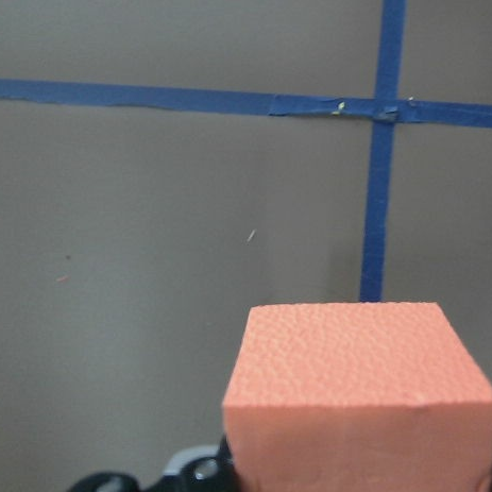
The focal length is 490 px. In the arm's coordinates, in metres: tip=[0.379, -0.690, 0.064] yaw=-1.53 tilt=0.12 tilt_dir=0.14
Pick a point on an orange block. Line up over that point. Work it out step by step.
Orange block: at (353, 396)
Where the gripper would land: (341, 367)
Error right in the picture: about -0.001 m
Error up in the picture: about 0.023 m, ignoring height (the point only appears below the landing spot because of the viewpoint)
Picture right, in the arm's axes = (cos(yaw), sin(yaw)) = (cos(-1.53), sin(-1.53)) = (0.041, -0.999)
Picture up, in the arm's axes = (-sin(yaw), cos(yaw)) = (0.999, 0.041)
Move = error right * picture right + error up * picture up = -0.001 * (0.041, -0.999) + 0.023 * (0.999, 0.041) = (0.023, 0.002) m
New position = tip + move = (0.379, -0.690) + (0.023, 0.002) = (0.402, -0.688) m
Length of the move = sqrt(0.023^2 + 0.002^2) = 0.023 m
Lined up to begin with (within 0.02 m)? 0.023 >= 0.02, so no
